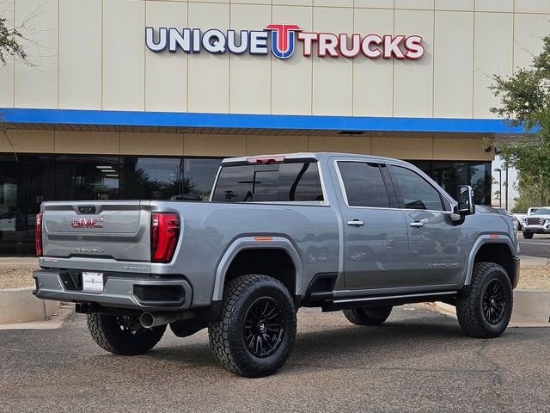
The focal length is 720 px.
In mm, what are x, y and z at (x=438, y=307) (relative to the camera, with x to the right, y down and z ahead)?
(2619, 1615, 11539)

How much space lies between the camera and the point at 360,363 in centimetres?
710

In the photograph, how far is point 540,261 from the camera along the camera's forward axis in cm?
1869

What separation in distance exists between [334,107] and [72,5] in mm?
7371

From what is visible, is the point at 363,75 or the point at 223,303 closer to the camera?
the point at 223,303

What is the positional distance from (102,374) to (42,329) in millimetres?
2918

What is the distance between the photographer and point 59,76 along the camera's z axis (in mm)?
18609

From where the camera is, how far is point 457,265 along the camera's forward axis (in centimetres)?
828

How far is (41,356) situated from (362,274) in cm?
338

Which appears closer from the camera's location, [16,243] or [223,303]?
[223,303]

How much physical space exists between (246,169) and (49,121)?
36.0ft

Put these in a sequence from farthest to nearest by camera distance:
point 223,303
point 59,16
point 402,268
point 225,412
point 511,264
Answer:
point 59,16 > point 511,264 > point 402,268 > point 223,303 > point 225,412

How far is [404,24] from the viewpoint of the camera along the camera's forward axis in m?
20.0

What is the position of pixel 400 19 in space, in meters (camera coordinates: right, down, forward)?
(3.45, -5.16, 19.91)

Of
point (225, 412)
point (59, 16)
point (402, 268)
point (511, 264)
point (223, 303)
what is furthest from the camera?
point (59, 16)

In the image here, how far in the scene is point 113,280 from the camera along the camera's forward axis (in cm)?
596

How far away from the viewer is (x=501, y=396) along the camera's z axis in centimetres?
582

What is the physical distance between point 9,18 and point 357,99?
31.0 feet

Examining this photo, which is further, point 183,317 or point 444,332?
point 444,332

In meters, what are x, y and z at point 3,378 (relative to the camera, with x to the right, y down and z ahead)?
(-2.41, 1.52, 6.40)

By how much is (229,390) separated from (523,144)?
11597 mm

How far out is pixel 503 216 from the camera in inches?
354

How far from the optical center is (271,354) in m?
6.45
